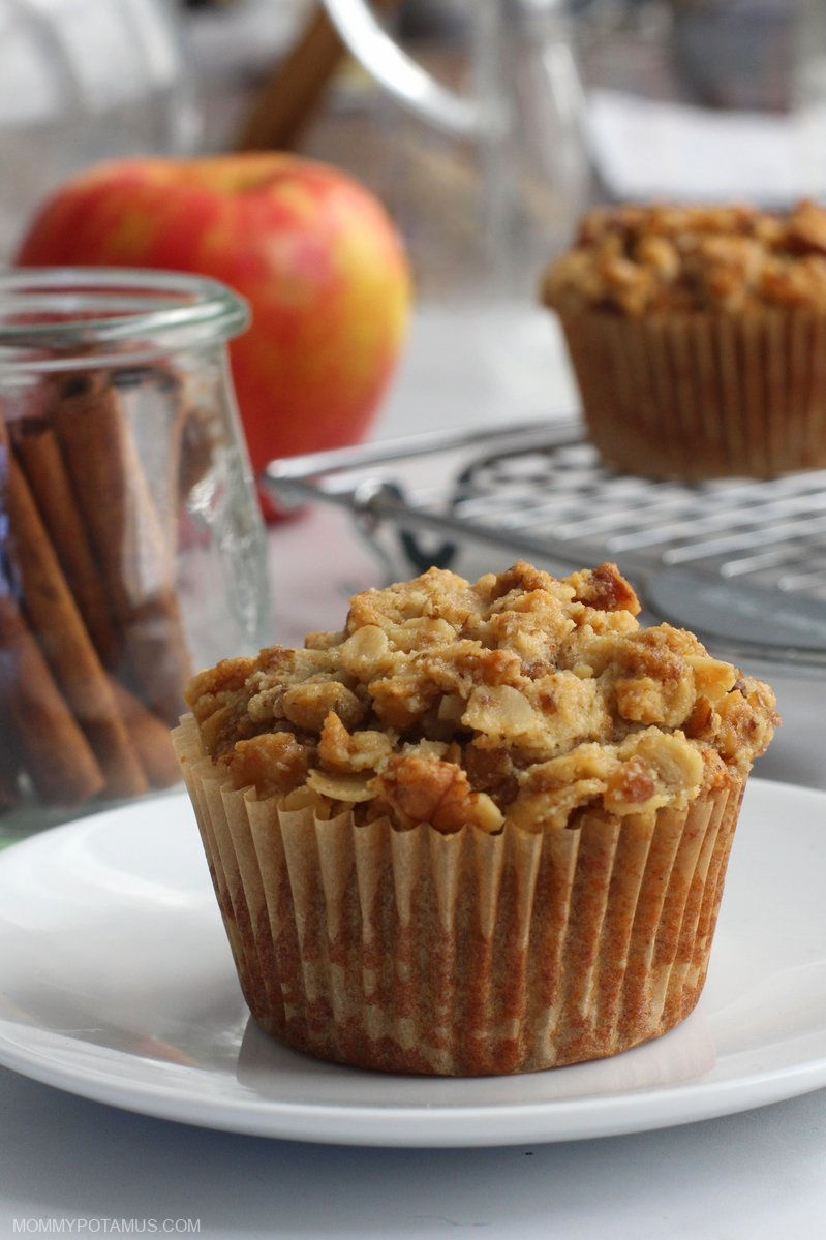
What's the camera depth reading for the brown paper cupcake wrapper at (461, 926)? I need it in cm.
33.9 centimeters

What is the depth value of the cinnamon stick at (124, 535)? I need it in cm.
43.3 centimeters

what is distance of the apple cinnamon muffin at (472, 820) to the camera
I need it in cm.
32.9 centimeters

Give the depth of the red and yellow apple relative to the camera. I need it in cm.
60.9 centimeters

